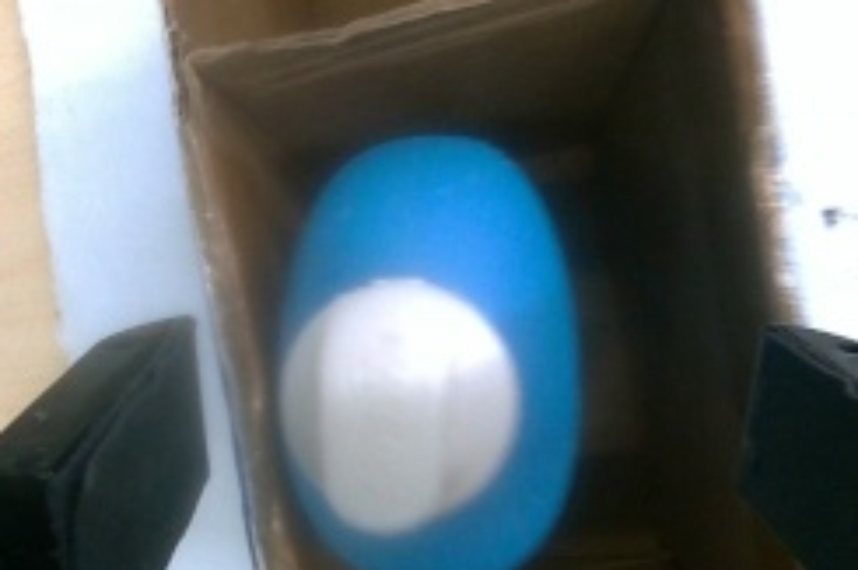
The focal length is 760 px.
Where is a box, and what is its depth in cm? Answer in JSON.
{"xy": [551, 36], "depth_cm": 15.8}
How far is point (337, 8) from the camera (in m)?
0.30
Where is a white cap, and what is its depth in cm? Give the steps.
Location: (400, 400)
Edges: (332, 301), (466, 502)
Size in pixels = √((466 − 332)² + (502 − 301)²) = 242 px
Real size ≈ 3.2 cm
Distance = focal length × real size / size in pixels = 760 × 3.2 / 242 = 10.0 cm
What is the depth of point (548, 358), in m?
0.12
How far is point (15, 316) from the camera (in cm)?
33.8
